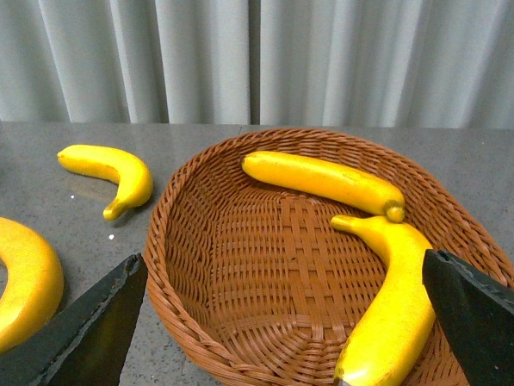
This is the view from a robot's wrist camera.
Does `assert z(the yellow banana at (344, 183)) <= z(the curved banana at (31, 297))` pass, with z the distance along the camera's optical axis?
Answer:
no
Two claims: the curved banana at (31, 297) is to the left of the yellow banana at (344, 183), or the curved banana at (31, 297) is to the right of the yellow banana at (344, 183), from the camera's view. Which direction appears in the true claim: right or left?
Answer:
left
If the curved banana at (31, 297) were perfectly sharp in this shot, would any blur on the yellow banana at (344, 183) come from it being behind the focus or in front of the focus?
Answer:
behind the focus
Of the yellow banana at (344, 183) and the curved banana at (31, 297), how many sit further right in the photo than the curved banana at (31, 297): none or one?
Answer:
one
